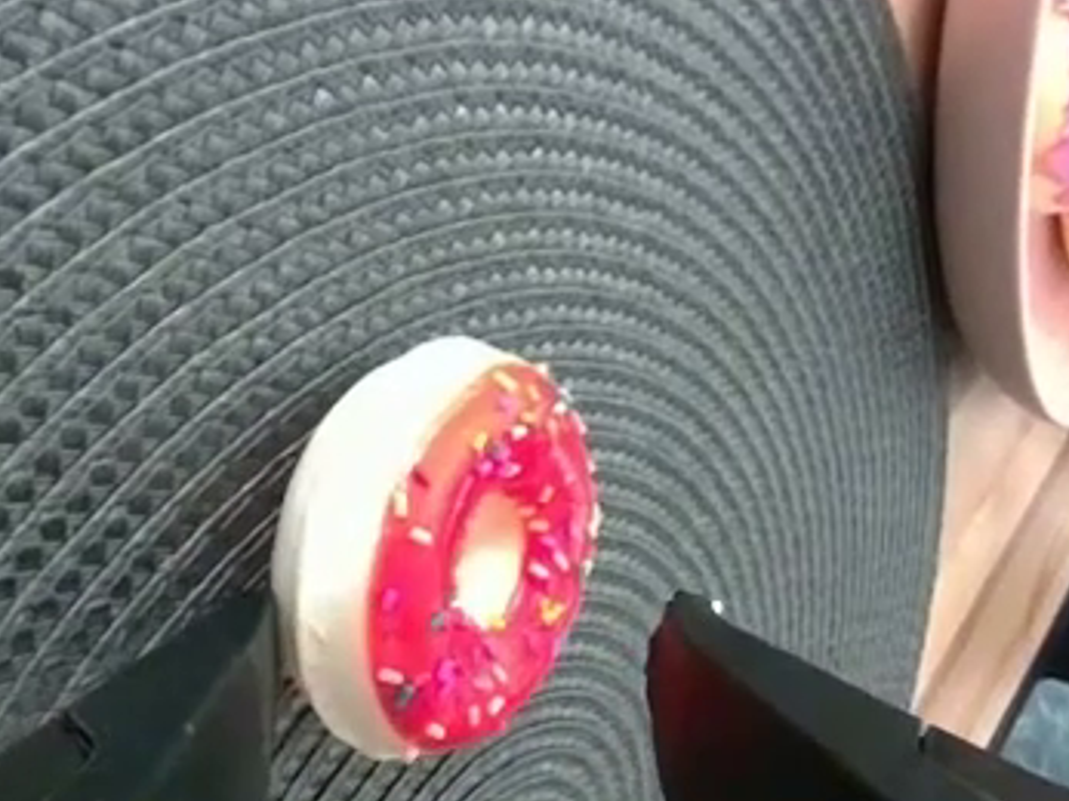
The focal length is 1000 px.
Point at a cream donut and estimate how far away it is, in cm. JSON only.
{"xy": [438, 516], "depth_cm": 10.3}
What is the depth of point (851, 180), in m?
0.198
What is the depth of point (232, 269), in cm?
10.6
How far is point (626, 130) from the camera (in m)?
0.146
